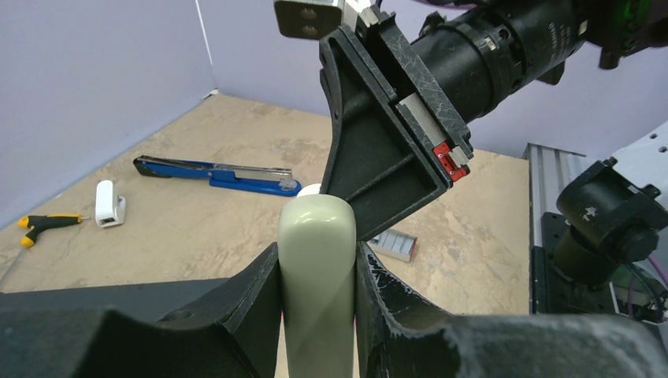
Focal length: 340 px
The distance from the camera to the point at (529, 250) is 467 millimetres.
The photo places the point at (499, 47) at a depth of 176 millimetres.
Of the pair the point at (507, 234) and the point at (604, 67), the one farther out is the point at (507, 234).
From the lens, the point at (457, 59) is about 175 millimetres away.
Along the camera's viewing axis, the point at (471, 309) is 395 millimetres out.
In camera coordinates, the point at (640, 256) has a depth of 331 millimetres.
